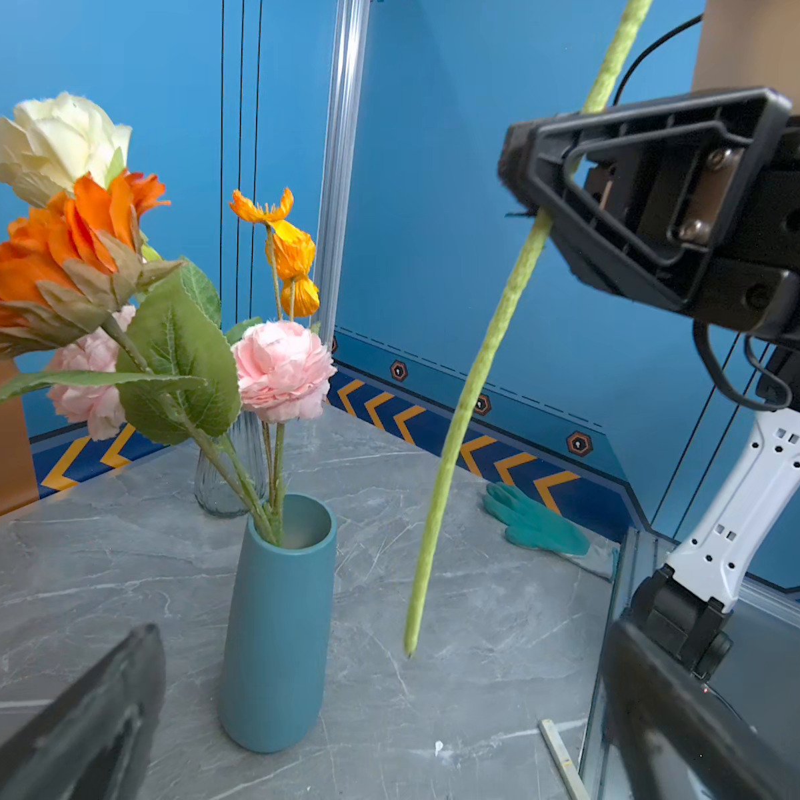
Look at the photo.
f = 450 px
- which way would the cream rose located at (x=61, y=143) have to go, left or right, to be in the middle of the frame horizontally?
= right
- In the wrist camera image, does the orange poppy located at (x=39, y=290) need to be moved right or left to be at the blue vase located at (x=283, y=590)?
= right
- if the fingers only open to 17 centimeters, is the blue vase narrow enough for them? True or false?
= true
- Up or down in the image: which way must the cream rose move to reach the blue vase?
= down
